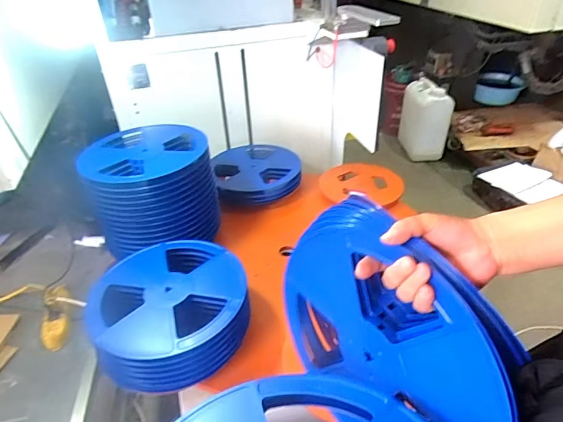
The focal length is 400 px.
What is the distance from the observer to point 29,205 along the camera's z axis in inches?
75.01

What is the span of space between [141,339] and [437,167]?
2144 mm

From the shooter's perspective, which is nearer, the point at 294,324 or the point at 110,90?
the point at 294,324

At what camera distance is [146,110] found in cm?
136.3

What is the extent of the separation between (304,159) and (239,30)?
0.574 metres

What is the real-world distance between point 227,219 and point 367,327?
0.788 meters

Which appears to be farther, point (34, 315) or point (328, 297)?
point (34, 315)

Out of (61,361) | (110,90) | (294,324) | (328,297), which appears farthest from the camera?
(110,90)

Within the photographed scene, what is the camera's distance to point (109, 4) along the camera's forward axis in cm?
136.9

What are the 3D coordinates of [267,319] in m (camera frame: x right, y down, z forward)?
(-0.033, 0.248, 0.907)

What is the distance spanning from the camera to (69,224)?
202.3 centimetres

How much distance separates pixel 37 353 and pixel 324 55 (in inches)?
49.58

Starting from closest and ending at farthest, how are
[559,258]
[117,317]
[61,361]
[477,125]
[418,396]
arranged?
[559,258] → [418,396] → [117,317] → [61,361] → [477,125]

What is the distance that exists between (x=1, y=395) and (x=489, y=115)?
9.053 ft

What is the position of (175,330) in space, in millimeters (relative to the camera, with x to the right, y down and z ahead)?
(-201, 225, 751)

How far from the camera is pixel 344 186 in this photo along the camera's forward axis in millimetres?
1347

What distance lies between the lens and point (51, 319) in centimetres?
98.4

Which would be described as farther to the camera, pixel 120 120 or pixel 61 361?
pixel 120 120

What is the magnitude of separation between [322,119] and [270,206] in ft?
1.620

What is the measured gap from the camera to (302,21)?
1.351 meters

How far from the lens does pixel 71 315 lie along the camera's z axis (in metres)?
1.007

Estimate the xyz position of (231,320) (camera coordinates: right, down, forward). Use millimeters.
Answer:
(-95, 210, 763)

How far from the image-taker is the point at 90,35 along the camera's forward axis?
3.962ft
